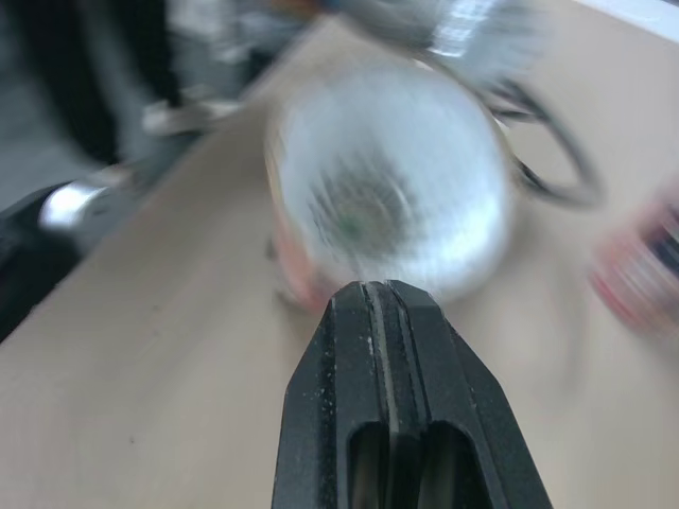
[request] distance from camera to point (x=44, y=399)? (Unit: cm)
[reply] 19.1 cm
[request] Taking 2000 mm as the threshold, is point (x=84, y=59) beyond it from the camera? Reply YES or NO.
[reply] NO
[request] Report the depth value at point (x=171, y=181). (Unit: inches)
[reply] 10.5 in
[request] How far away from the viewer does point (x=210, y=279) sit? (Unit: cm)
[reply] 23.5 cm
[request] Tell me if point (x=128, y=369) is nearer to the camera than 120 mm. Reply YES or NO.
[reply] NO
